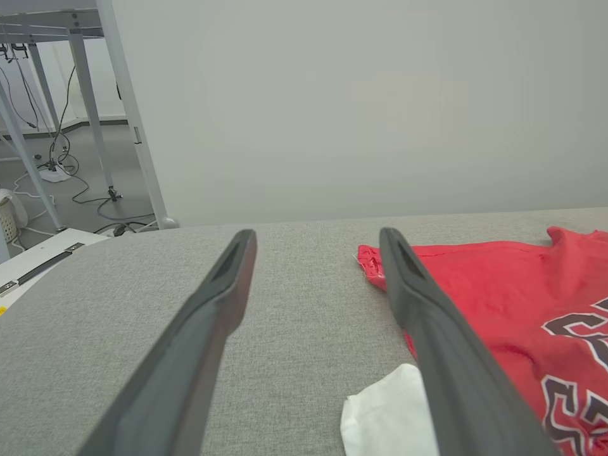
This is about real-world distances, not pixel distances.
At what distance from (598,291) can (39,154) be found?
2.411 m

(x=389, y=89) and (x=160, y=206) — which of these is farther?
(x=160, y=206)

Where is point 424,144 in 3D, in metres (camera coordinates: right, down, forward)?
(0.229, -0.159, 0.581)

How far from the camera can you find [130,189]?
1.380 metres

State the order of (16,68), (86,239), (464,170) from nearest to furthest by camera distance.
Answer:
(464,170)
(86,239)
(16,68)

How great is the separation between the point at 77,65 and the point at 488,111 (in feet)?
4.365

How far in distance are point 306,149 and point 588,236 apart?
0.436 meters

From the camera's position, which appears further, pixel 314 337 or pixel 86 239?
pixel 86 239

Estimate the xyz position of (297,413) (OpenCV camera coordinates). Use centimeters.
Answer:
(-0.4, 12.3, 20.6)

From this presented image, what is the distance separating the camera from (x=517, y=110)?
1.782ft

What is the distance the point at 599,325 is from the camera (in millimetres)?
210

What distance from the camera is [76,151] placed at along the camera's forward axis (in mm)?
1913

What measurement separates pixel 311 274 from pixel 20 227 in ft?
4.217

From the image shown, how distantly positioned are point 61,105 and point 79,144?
0.308 m

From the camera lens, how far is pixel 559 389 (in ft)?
0.575

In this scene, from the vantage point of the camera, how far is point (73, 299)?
314 millimetres

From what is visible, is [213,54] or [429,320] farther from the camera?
[213,54]

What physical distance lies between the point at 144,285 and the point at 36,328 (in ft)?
0.323

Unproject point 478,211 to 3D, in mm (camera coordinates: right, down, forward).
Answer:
(371, -36, 652)

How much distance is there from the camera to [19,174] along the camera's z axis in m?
1.588

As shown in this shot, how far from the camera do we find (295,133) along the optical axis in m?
0.577

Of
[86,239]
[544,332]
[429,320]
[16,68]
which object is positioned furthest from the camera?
[16,68]

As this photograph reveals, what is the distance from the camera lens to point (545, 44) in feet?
1.595
